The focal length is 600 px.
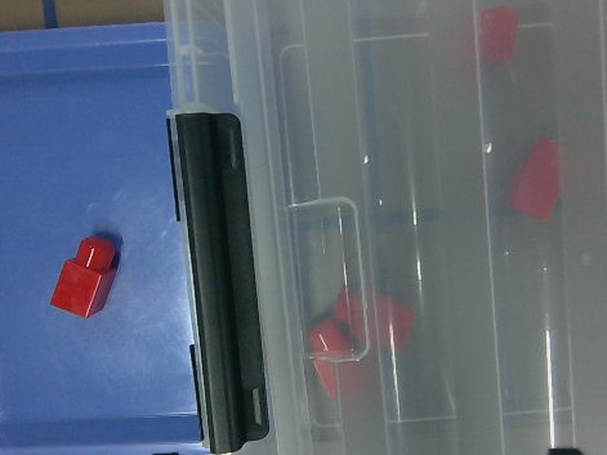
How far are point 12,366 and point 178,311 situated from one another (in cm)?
14.6

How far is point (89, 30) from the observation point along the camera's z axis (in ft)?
1.451

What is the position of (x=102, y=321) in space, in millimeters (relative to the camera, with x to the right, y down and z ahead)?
(-163, 76, 485)

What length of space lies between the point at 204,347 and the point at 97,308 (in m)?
0.205

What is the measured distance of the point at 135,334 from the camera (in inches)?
19.09

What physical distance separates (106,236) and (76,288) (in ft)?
0.157

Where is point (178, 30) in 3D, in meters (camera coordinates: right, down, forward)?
(-0.061, -0.096, 0.296)

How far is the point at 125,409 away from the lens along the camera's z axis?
0.490 meters

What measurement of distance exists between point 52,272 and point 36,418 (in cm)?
12.4

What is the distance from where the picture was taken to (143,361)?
0.486 meters

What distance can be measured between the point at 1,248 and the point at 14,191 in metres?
0.047

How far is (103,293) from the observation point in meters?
0.471

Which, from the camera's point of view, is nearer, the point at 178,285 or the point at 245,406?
the point at 245,406

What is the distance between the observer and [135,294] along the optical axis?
0.482 meters

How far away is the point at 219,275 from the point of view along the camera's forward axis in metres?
0.300

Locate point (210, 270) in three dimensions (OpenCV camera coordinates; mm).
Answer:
(-46, 21, 299)

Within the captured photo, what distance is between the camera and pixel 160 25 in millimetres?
437

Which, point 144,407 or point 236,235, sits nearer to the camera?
point 236,235

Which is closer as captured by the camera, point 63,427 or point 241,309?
point 241,309

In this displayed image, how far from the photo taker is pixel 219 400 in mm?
301

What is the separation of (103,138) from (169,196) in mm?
67
